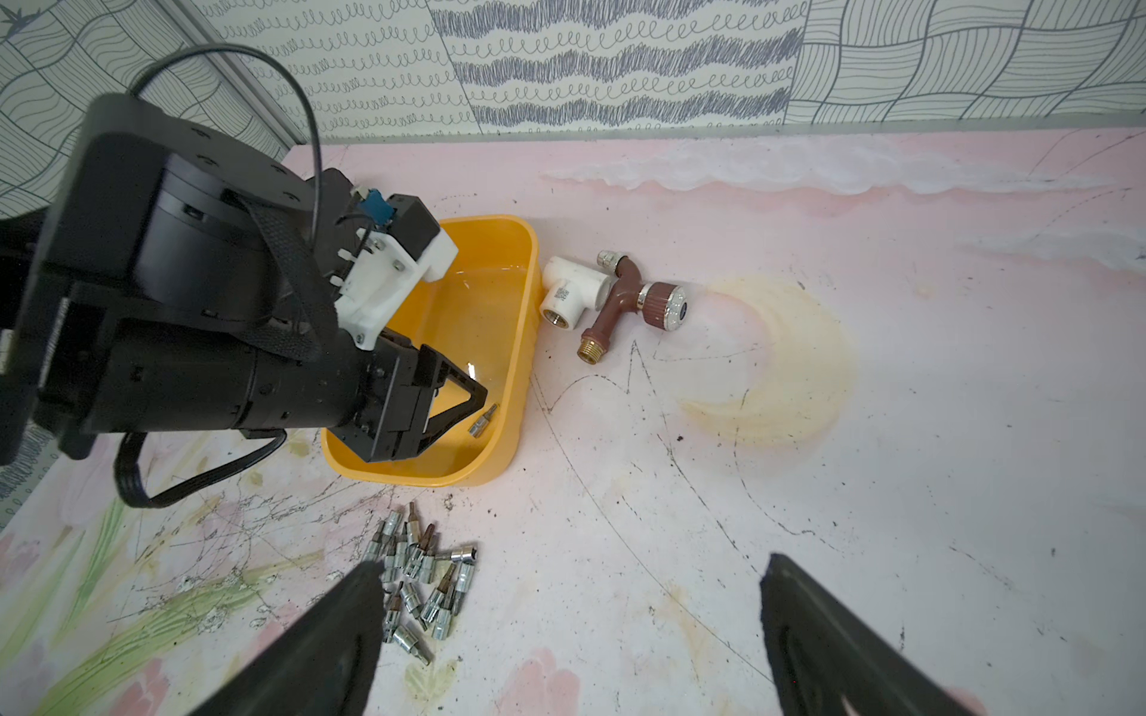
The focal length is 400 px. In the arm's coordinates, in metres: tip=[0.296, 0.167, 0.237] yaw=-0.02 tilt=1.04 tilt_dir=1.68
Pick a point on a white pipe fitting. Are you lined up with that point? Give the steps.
White pipe fitting: pixel (579, 287)
Where the gripper would land if it went straight down: (637, 605)
Error right in the picture ≈ -0.032 m
Error up in the picture ≈ 0.237 m
Picture right, in the arm's axes = (cos(yaw), sin(yaw)) = (cos(-0.02), sin(-0.02)) = (1.000, -0.020)
Picture up, in the arm's axes = (-sin(yaw), cos(yaw)) = (0.020, 1.000)
Move = error right × picture right + error up × picture up = -0.032 × (1.000, -0.020) + 0.237 × (0.020, 1.000) = (-0.027, 0.238) m
Target = tip + move = (0.296, 0.167) + (-0.027, 0.238) = (0.269, 0.405) m
Distance to move = √((-0.027)² + 0.238²) = 0.240 m
Lined up (within 0.02 m)? 0.240 ≥ 0.02, so no
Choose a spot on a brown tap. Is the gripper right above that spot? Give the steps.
Brown tap: pixel (658, 299)
Where the gripper would land if it went straight down: (637, 605)
Error right in the picture ≈ 0.038 m
Error up in the picture ≈ 0.209 m
Picture right, in the arm's axes = (cos(yaw), sin(yaw)) = (cos(-0.02), sin(-0.02)) = (1.000, -0.020)
Picture up, in the arm's axes = (-sin(yaw), cos(yaw)) = (0.020, 1.000)
Move = error right × picture right + error up × picture up = 0.038 × (1.000, -0.020) + 0.209 × (0.020, 1.000) = (0.042, 0.208) m
Target = tip + move = (0.296, 0.167) + (0.042, 0.208) = (0.338, 0.375) m
Distance to move = √(0.042² + 0.208²) = 0.212 m
Lined up (within 0.02 m)? 0.212 ≥ 0.02, so no
